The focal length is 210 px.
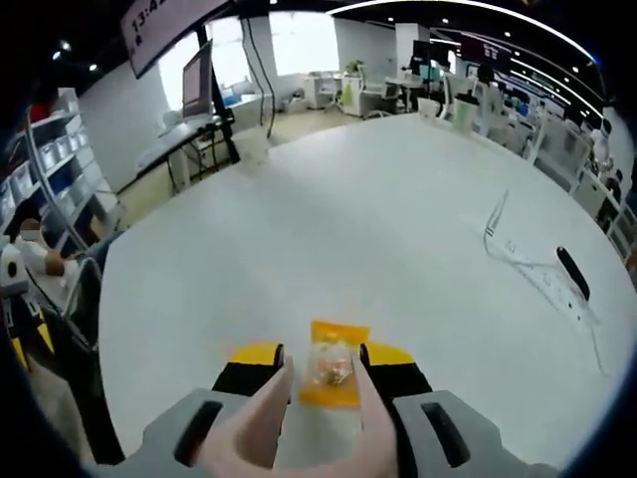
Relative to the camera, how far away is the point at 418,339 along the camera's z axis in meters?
0.166

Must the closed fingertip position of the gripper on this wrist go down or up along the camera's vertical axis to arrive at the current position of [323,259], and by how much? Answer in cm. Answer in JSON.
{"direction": "up", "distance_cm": 4.1}

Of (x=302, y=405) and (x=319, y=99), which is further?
(x=319, y=99)

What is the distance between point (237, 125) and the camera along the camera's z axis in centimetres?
160.2

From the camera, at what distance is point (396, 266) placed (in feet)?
0.728

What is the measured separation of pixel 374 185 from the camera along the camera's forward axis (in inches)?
12.86

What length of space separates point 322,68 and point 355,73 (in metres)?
1.495

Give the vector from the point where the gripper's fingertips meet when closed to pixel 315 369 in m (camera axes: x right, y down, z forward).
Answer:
(-0.017, 0.046, 0.025)

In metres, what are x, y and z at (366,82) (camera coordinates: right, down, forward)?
(0.716, -2.637, 2.557)

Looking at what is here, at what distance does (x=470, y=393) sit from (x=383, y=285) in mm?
147

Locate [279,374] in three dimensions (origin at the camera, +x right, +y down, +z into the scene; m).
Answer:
(-0.016, 0.049, 0.070)

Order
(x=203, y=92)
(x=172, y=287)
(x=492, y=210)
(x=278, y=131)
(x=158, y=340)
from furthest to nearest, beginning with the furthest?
1. (x=278, y=131)
2. (x=203, y=92)
3. (x=492, y=210)
4. (x=172, y=287)
5. (x=158, y=340)

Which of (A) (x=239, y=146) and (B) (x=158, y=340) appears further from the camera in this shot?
(A) (x=239, y=146)

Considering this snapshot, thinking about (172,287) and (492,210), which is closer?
(172,287)

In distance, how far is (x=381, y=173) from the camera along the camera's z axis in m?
0.352

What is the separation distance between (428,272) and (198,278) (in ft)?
0.909

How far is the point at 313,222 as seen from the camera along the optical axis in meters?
0.280

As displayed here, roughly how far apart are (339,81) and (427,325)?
4247 mm

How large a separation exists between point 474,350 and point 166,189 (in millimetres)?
3138

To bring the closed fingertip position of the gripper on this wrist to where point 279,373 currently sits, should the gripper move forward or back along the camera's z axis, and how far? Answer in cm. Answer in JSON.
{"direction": "back", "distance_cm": 5.7}

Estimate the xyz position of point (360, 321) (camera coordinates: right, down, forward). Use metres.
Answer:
(0.036, 0.069, 0.186)

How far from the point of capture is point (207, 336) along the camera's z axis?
0.604 feet

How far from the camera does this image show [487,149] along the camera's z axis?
0.454m

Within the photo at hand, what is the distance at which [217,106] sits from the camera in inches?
20.18

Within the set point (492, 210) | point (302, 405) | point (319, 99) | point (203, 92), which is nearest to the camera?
point (302, 405)

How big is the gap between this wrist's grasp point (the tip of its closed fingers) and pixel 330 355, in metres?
0.043

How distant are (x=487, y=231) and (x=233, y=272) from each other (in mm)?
354
